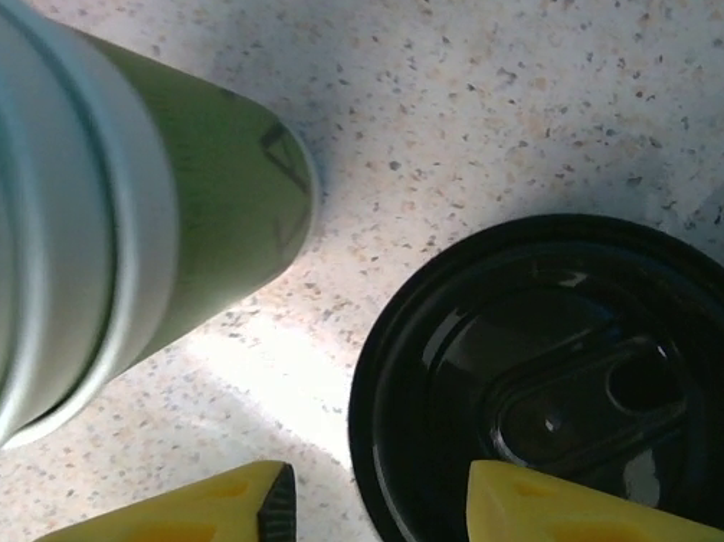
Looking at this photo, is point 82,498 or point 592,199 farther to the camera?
point 82,498

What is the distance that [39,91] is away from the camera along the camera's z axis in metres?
0.078

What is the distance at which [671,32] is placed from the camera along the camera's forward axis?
5.96 inches

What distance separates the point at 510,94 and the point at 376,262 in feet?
0.222

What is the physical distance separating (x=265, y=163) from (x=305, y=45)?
0.206 feet

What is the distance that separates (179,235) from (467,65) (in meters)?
0.109

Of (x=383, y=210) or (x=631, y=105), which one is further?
(x=383, y=210)

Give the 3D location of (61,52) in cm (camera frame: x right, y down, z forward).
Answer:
(-4.6, -3.4, 8.7)

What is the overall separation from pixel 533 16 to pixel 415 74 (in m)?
0.038

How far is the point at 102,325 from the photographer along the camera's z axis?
0.091 m

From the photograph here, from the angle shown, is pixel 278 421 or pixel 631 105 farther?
pixel 278 421

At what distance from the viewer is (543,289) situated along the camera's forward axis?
119mm

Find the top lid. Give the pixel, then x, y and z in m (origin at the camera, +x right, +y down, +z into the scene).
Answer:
(585, 401), at (0.046, 0.027, 0.116)

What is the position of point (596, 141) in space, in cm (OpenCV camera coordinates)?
(6.8, -3.8, 16.2)

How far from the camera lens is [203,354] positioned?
0.222 metres

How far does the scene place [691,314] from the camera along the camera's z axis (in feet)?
0.349

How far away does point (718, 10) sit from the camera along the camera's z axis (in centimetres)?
14.7

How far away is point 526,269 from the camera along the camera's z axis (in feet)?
0.387
